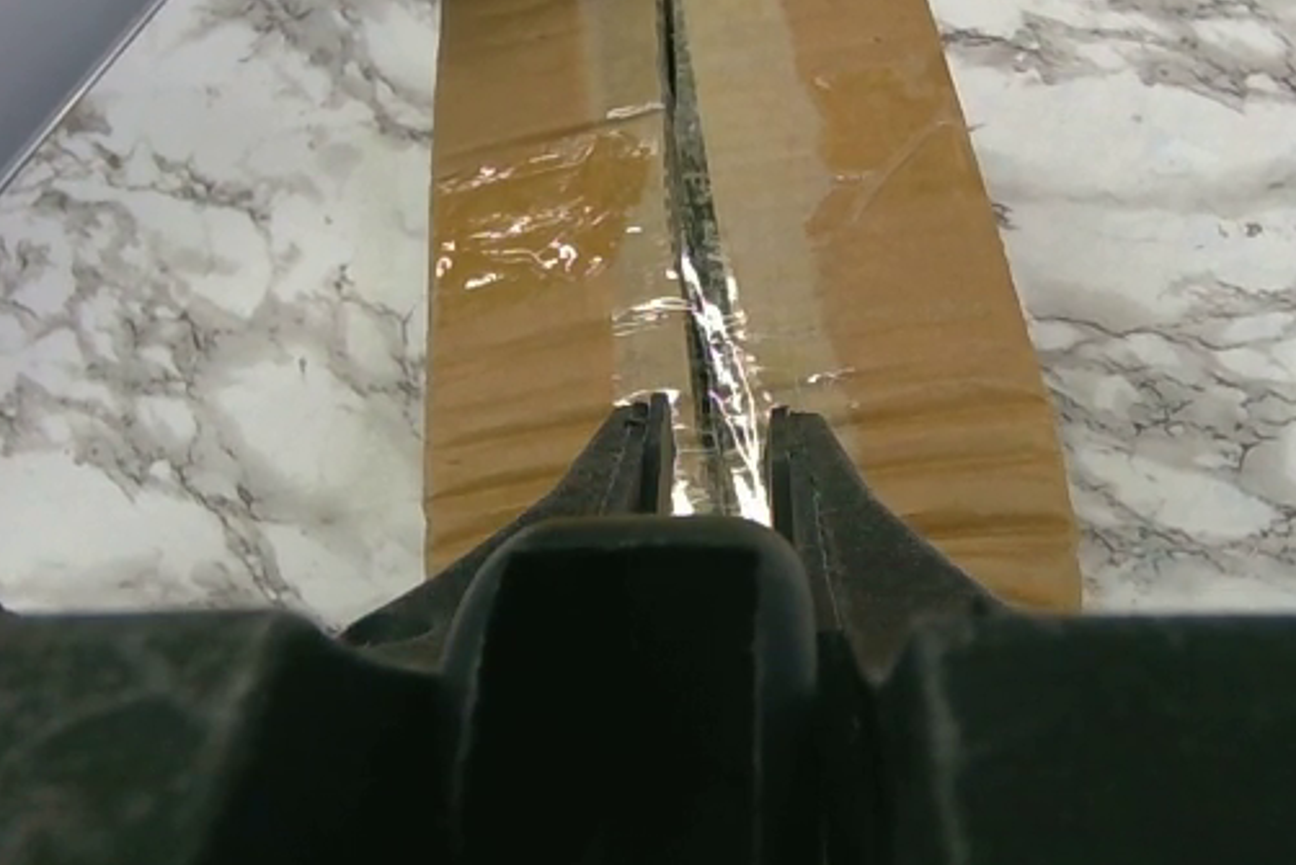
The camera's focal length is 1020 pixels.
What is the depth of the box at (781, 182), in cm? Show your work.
True span ≈ 14.5 cm
Opposite edges: (435, 182), (979, 182)
Span in pixels = 979 − 435 = 544 px
Depth = focal length × true span ÷ span in pixels = 1020 × 14.5 ÷ 544 = 27.2 cm
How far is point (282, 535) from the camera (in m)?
0.47
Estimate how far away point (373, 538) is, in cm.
46.1
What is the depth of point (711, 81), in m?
0.26
